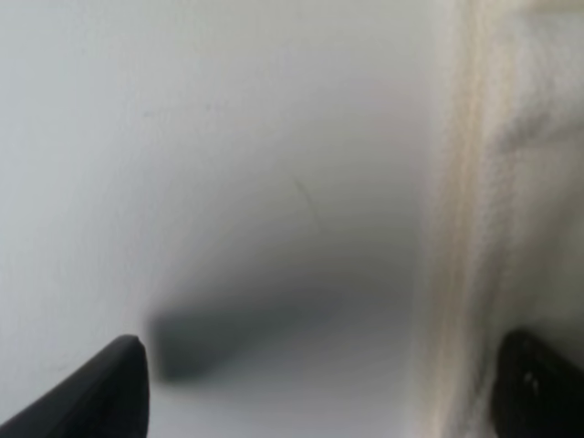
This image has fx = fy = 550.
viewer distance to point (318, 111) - 10.3 centimetres
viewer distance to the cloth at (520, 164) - 9.8 centimetres
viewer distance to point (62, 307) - 12.1 centimetres
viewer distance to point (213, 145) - 10.7 centimetres
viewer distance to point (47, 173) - 11.2 centimetres
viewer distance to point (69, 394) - 8.6 centimetres
